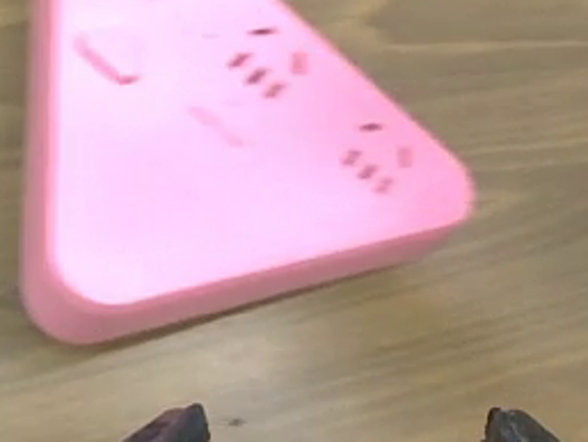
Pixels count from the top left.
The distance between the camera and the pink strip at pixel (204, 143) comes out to 24.2 cm.
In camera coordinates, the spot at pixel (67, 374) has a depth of 25.3 cm.
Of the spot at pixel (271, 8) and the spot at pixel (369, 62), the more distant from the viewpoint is the spot at pixel (369, 62).
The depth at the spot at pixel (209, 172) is 23.9 cm.
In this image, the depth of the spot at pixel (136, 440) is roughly 12.8 cm.
